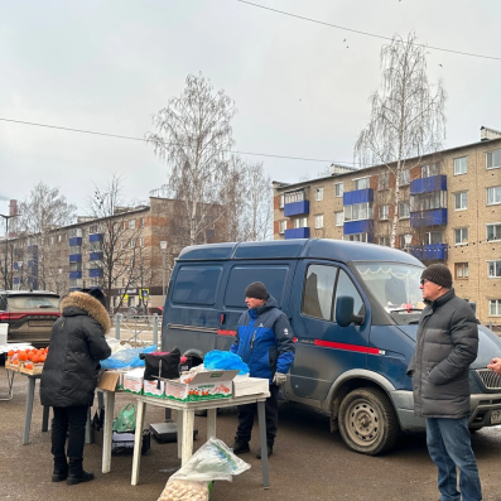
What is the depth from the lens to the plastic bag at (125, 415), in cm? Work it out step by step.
Edge pixels: (129, 402), (129, 432)
Actual size across the line of sight ≈ 32.2 cm
Size in pixels = 432 - 402 = 30 px
Focal length ≈ 610 px
Depth = focal length · actual size / size in pixels = 610 · 32.2 / 30 = 654.7 cm
